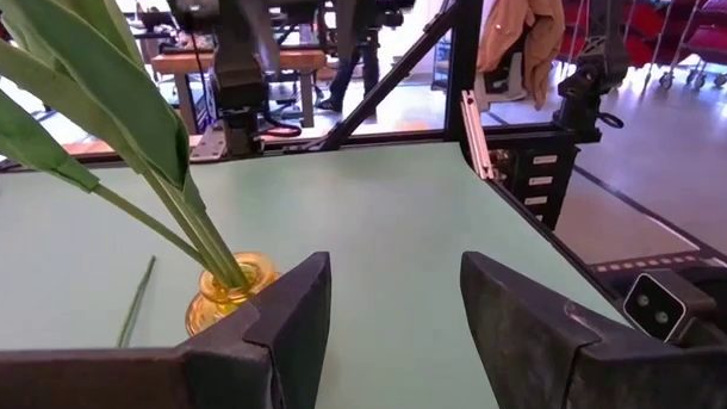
Give me the depth of pixel (x=123, y=194). [cm] Use a full sentence. Along the camera's viewing axis, pixel (x=123, y=194) is 53.6 cm out.
Give me the depth of pixel (x=335, y=382). [cm] Use a full sentence. Along the camera's viewing axis, pixel (x=335, y=382) is 28.3 cm out.
Give me the depth of pixel (x=682, y=44). [cm] Use a full sentence. Along the camera's viewing axis, pixel (x=682, y=44) is 423.7 cm out.
Give me the depth of pixel (x=64, y=268). [cm] Use a full sentence. Along the camera's viewing axis, pixel (x=64, y=268) is 39.6 cm out.
Give me the depth of pixel (x=528, y=315). [cm] Use a full sentence. Along the camera's viewing axis, pixel (x=528, y=315) is 7.1 cm out.
Give me the depth of pixel (x=628, y=237). [cm] Use a full sentence. Along the camera's viewing axis, pixel (x=628, y=237) is 197.0 cm out.
